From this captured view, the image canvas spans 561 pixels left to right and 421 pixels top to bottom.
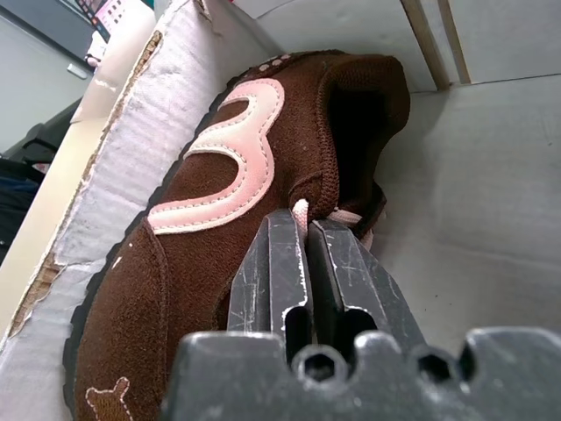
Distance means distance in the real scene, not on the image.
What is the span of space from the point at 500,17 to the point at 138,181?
127 millimetres

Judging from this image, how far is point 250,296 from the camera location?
0.215ft

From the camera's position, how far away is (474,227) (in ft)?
0.415

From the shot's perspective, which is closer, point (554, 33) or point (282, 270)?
point (282, 270)

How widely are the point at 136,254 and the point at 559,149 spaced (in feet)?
0.486

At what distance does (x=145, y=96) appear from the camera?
4.88 inches

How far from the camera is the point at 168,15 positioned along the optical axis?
0.124 meters

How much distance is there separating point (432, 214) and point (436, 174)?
16 millimetres

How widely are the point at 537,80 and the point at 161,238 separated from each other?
0.455 feet

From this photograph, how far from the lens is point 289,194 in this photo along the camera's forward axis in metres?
0.103

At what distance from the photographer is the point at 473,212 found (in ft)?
0.420

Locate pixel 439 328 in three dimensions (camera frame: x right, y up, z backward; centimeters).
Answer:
(5.8, -4.2, -12.1)

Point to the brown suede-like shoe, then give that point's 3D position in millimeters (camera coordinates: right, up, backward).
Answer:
(229, 228), at (-15, -6, -109)

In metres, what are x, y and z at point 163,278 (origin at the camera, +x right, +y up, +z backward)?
(-0.036, -0.021, -0.109)

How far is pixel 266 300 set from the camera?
0.063 meters

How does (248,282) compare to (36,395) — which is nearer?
(248,282)

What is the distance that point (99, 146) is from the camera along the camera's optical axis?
11.8 cm

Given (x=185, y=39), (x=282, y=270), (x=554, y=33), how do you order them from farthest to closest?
1. (x=185, y=39)
2. (x=554, y=33)
3. (x=282, y=270)
